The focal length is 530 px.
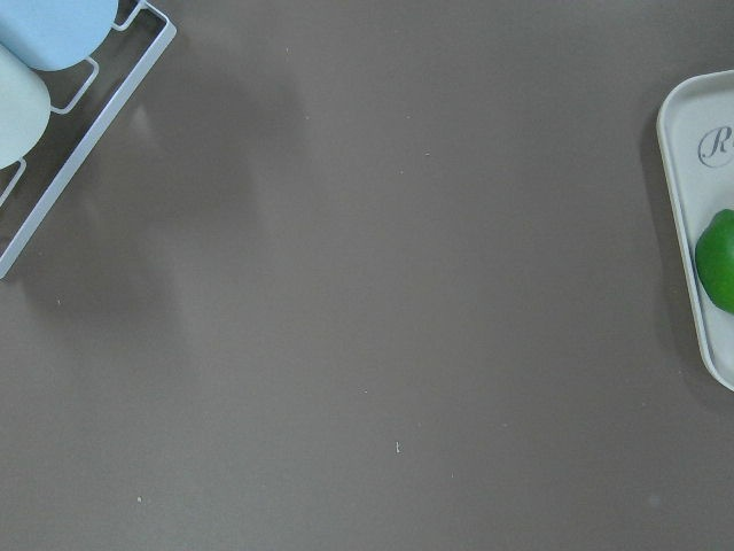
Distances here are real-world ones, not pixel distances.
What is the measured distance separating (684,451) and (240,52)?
42.2cm

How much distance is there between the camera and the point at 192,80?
1.279ft

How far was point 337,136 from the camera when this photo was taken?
38.4 centimetres

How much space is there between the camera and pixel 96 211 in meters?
0.389

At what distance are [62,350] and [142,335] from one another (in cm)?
6.1

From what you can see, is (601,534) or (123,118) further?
(123,118)

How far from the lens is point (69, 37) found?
298mm

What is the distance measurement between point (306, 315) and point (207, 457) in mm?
124

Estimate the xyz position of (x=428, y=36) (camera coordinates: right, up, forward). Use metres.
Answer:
(0.044, 0.174, 0.384)

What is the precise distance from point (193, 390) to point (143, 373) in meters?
0.038

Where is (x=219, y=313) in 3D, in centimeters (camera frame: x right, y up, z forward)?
(-10.6, -2.5, 38.3)

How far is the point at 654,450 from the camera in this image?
0.368 metres

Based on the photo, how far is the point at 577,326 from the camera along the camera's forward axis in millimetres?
373

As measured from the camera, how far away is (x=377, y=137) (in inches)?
15.08

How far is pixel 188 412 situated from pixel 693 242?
1.226 ft

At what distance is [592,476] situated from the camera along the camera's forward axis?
0.369 meters

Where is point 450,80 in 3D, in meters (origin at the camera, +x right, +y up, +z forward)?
(0.059, 0.142, 0.382)

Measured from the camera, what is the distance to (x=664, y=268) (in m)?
0.372

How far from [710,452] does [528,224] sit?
20.1 cm
